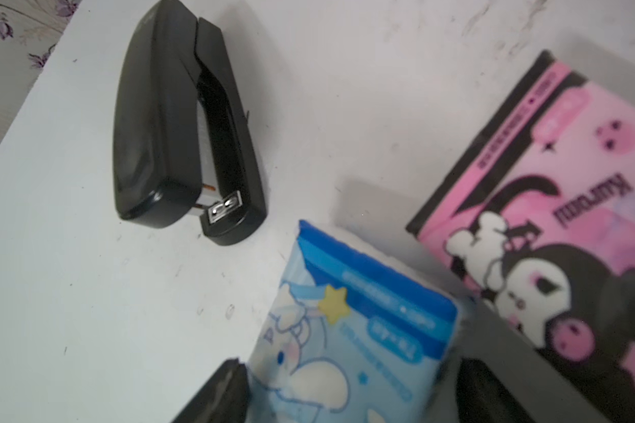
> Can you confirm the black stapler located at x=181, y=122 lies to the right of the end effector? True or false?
False.
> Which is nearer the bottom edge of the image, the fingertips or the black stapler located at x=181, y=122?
The fingertips.
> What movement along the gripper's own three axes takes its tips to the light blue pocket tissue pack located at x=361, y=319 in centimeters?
0.4 to the right / 2.4 up / 0.3 back
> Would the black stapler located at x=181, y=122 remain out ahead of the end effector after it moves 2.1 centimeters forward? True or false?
True.
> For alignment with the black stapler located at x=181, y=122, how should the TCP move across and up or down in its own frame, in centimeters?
5.6 to the left / 5.3 up
